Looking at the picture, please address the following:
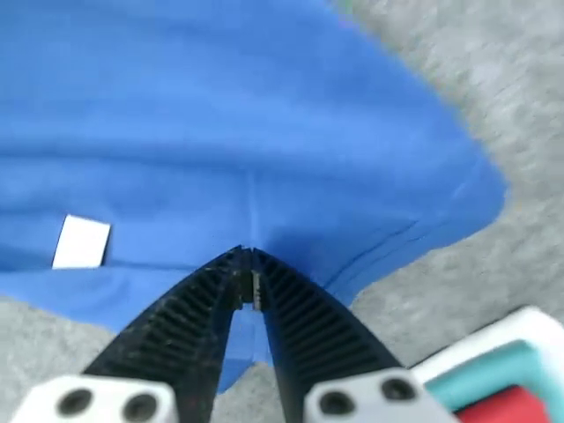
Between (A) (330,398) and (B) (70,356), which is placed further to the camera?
(B) (70,356)

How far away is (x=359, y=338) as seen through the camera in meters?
0.093

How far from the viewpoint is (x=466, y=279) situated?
0.548ft

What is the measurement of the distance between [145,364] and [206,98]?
0.087 meters

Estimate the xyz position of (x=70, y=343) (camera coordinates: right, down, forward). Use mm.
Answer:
(-96, 63, 186)

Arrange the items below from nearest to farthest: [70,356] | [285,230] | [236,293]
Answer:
[236,293]
[285,230]
[70,356]

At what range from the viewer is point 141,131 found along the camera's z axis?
5.54 inches

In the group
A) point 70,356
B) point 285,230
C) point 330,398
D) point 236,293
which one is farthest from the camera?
point 70,356

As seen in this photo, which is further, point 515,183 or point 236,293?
point 515,183

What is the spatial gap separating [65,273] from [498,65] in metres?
0.178

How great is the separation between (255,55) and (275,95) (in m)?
0.014

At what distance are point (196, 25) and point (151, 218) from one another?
72 millimetres

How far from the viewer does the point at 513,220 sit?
156mm

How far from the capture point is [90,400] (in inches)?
2.92

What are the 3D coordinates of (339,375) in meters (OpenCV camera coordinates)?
(0.013, 0.035, 0.083)

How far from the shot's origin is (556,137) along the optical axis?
14.2cm

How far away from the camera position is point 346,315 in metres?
0.102

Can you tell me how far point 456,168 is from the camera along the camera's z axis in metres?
0.143

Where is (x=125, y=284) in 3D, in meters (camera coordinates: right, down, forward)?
(-0.062, 0.032, 0.165)

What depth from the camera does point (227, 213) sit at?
14.8 centimetres

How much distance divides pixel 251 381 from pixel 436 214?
117 millimetres

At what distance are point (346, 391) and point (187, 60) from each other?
10.9 centimetres
